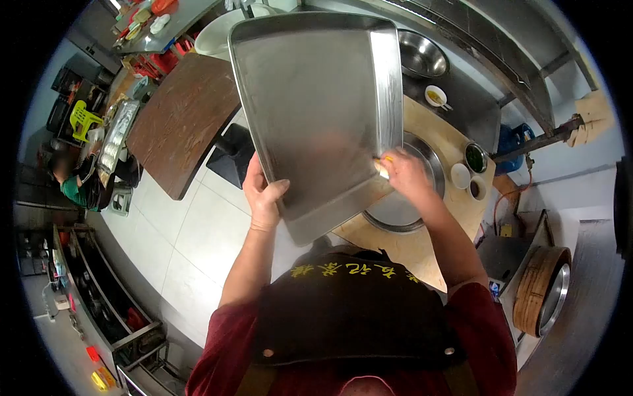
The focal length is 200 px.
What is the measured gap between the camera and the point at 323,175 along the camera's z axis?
0.436m

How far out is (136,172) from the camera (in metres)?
1.314

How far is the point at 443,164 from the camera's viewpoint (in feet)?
2.344

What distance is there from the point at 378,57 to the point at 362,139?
19.8 centimetres

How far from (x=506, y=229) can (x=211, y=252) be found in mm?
2494

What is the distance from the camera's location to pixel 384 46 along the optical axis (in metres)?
0.297

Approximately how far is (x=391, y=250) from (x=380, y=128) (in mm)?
493

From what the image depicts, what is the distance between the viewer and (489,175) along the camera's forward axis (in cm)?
70.9

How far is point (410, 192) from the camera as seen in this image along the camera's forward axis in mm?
349

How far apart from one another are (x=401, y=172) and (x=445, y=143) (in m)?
0.604

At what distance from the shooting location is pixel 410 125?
0.766 metres

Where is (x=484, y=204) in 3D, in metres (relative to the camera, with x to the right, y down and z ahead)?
(0.750, -0.014, 0.716)

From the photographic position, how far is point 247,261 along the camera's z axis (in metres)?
0.326

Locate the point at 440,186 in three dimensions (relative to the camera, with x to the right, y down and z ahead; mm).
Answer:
(482, -84, 719)

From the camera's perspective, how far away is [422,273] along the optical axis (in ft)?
2.387

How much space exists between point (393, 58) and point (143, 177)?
2.070m

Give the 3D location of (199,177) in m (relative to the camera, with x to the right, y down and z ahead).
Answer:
(-0.946, -0.232, 1.341)
